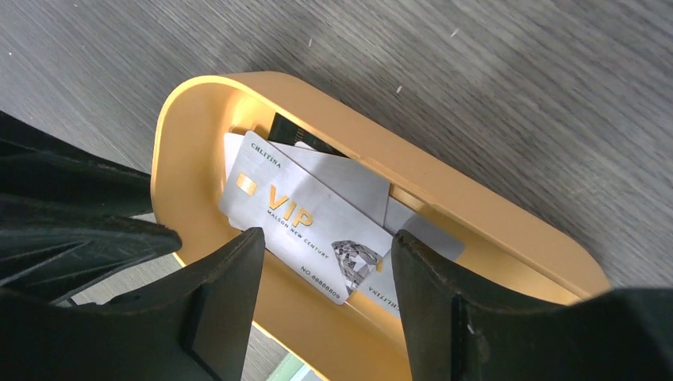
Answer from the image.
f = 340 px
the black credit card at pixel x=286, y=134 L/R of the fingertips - left
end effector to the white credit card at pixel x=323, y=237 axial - 0.3 in
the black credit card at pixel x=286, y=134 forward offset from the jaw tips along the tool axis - 1.5 in
